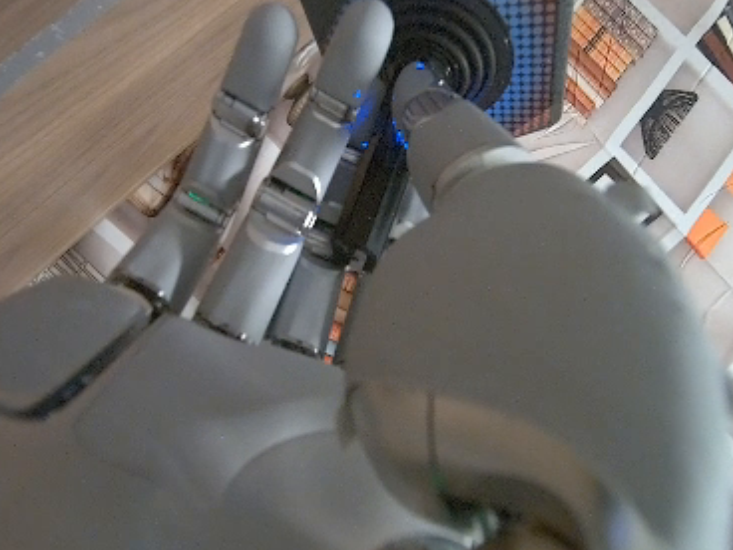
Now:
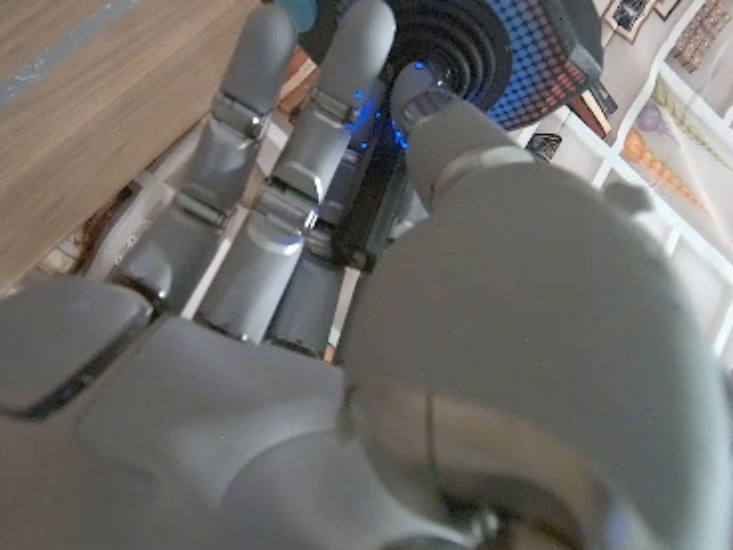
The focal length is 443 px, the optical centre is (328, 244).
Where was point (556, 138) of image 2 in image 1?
[692, 96]
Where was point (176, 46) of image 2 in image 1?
out of view
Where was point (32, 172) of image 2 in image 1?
[132, 92]
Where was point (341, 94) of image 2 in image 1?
moved
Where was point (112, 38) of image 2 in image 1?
out of view
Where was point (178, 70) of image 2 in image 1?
out of view
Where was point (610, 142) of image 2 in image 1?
out of view
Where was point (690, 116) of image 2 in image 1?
out of view
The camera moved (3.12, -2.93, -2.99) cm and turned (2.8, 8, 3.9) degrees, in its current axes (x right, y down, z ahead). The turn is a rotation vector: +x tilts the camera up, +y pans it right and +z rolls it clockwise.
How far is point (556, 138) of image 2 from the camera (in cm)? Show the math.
In image 1: (692, 96)
Lens distortion: small, but non-square pixels can throw off triangulation
Depth ≈ 71.2 cm
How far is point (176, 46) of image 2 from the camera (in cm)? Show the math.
In image 1: out of view, so can't triangulate
Depth ≈ 41.0 cm
